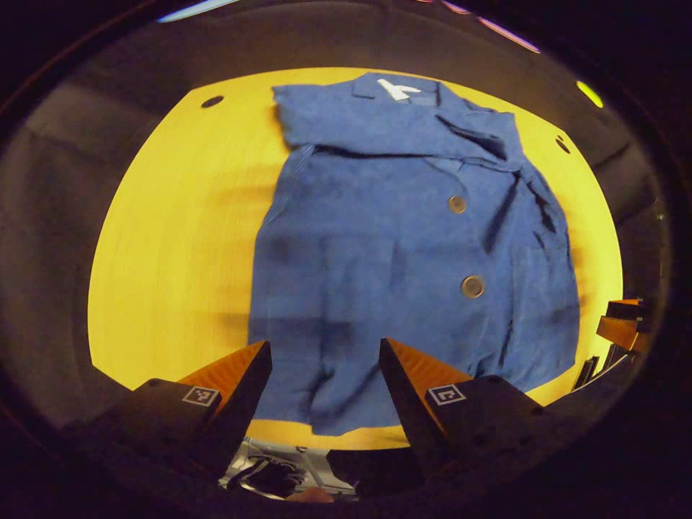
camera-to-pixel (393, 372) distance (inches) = 4.4
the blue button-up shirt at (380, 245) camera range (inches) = 9.8
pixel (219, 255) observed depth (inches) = 9.9
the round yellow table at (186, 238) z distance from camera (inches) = 10.1
